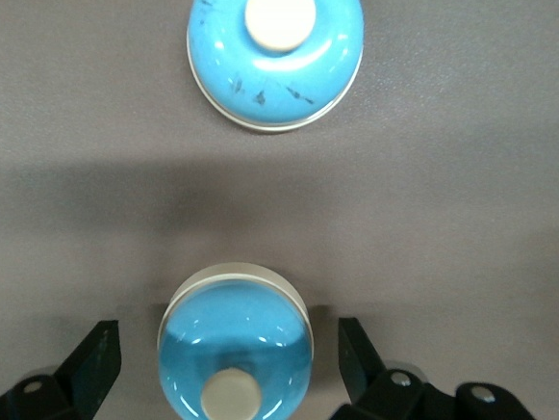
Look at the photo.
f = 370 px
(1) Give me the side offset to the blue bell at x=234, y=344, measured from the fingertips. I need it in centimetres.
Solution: 0.4 centimeters right.
